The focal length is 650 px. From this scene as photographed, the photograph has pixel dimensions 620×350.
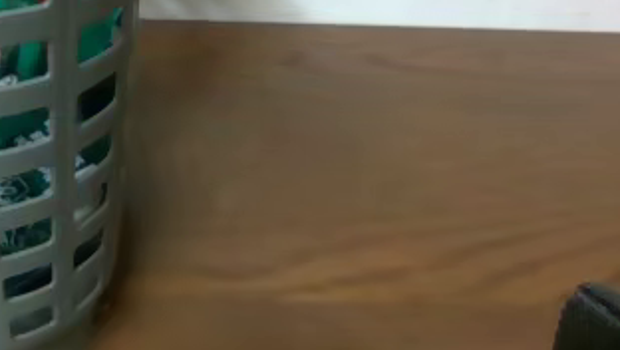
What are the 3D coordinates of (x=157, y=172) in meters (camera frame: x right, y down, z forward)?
(-0.098, -0.002, 0.409)

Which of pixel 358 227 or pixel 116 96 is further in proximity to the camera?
pixel 358 227

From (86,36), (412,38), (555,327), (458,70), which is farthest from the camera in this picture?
(412,38)

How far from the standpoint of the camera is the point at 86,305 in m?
0.263

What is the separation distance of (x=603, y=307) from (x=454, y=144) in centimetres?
39.2

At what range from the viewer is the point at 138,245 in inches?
13.91

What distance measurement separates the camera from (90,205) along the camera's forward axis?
0.235m

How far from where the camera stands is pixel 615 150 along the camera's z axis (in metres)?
0.495

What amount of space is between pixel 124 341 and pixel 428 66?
37.6 cm

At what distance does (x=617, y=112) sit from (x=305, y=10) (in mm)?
276

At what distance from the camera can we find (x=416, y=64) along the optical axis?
22.80 inches

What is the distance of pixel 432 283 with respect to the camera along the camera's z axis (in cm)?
36.3

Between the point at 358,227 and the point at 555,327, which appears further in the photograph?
the point at 358,227

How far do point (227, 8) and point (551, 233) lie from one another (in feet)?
1.160

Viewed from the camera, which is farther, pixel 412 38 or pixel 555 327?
pixel 412 38

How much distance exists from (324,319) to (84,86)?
0.189 meters

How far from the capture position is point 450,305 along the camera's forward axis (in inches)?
13.86

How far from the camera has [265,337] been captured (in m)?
0.317

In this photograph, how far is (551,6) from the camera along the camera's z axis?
65.4 cm

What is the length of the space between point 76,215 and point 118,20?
7.6 cm

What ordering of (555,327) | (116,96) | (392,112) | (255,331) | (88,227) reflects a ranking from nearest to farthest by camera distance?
1. (116,96)
2. (88,227)
3. (255,331)
4. (555,327)
5. (392,112)

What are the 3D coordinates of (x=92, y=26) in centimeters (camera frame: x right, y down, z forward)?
(-6.7, -4.6, 18.9)

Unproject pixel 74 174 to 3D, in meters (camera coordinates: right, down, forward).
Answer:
(-0.079, 0.000, 0.210)
